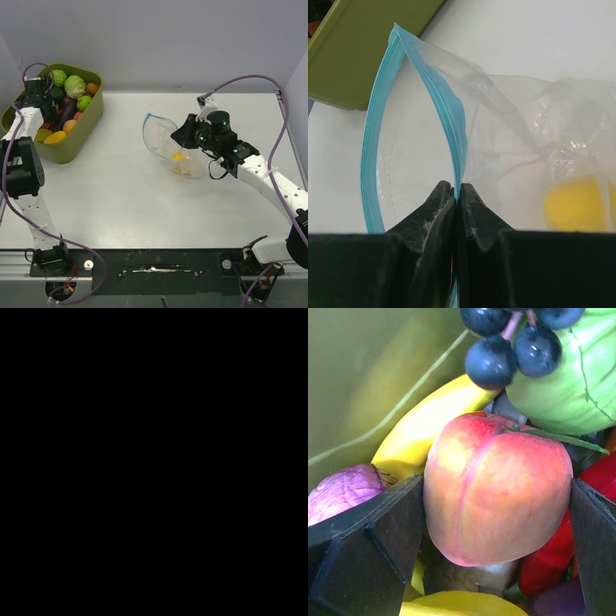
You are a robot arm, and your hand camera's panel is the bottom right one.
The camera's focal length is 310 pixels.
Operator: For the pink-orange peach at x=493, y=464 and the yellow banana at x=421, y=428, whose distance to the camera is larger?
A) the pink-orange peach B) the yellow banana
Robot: B)
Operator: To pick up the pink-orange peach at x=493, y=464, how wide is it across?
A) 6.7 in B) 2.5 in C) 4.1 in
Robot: B)
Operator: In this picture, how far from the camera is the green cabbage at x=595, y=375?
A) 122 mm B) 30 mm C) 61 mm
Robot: A)
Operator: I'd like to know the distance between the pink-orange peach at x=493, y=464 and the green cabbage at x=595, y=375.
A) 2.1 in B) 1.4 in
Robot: A)
